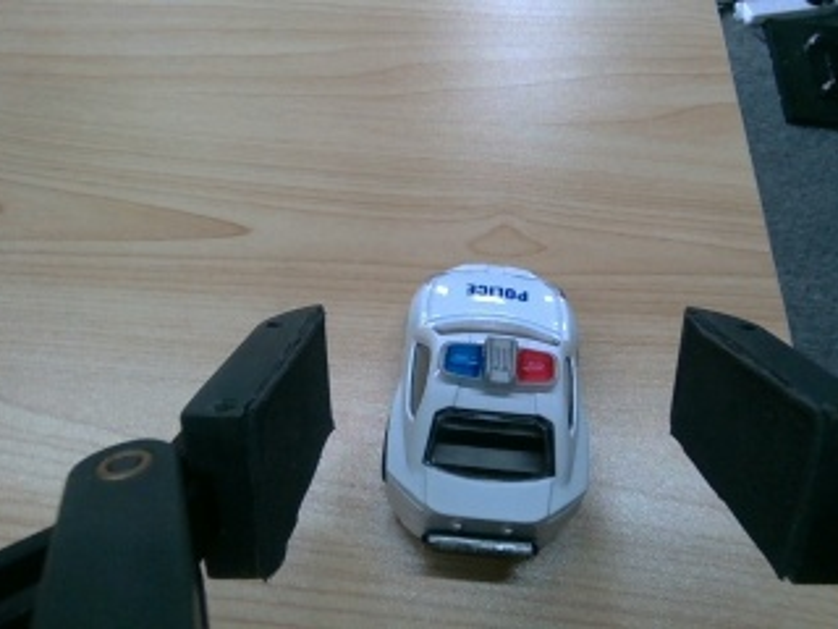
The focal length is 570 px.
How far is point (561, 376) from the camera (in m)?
0.11
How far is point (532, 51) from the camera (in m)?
0.20
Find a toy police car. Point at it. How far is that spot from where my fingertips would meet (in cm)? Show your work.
Where the fingertips would meet: at (497, 346), depth ≈ 11.2 cm
Toy police car: at (488, 404), depth ≈ 10.4 cm
Ahead = object depth - fingertip depth = 10.4 - 11.2 = -0.8 cm
Right of the fingertips ≈ -0.2 cm
Down from the fingertips ≈ 1.0 cm
Straight-line distance = √(ahead² + right² + down²) = √((-0.8)² + (-0.2)² + 1.0²) = 1.3 cm
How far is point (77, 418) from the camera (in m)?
0.14
